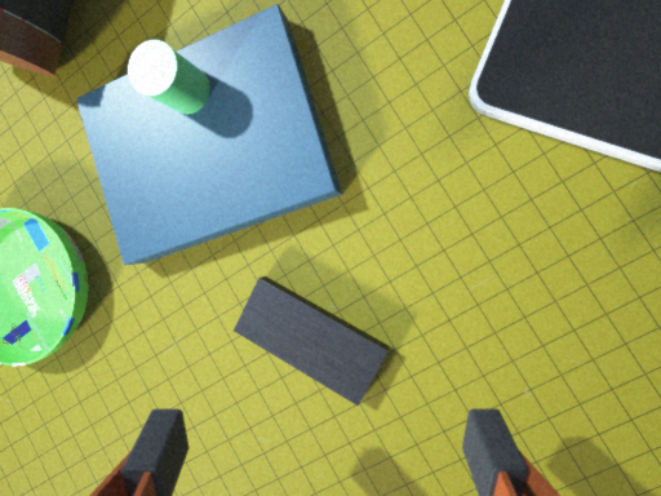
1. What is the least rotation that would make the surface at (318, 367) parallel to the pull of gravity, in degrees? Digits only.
90
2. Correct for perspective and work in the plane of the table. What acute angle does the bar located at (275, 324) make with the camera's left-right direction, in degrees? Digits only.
27
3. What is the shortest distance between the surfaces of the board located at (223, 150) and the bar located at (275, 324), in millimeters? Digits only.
24
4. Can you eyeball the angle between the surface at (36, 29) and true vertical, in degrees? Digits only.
2
